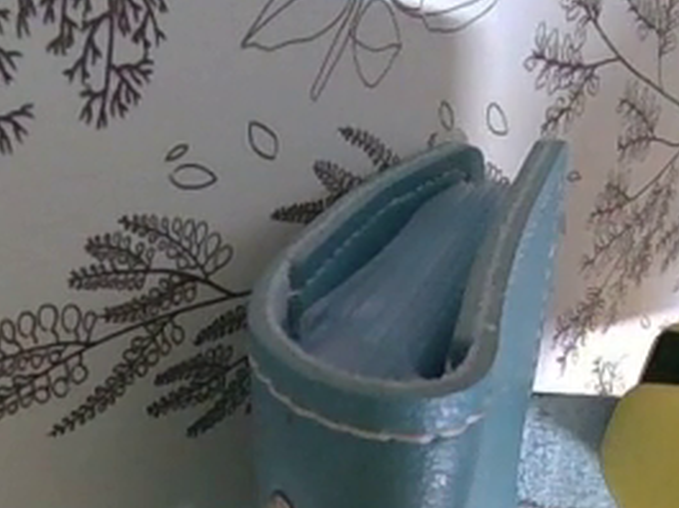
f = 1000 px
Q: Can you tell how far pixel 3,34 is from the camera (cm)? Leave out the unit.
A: 8.2
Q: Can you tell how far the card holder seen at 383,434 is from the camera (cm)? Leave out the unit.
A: 6.9
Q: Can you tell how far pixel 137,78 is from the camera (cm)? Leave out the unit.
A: 9.4
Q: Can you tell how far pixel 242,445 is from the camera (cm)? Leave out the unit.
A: 11.8
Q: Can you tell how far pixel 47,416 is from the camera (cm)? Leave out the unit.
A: 9.5
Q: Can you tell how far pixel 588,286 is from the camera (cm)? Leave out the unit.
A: 18.5
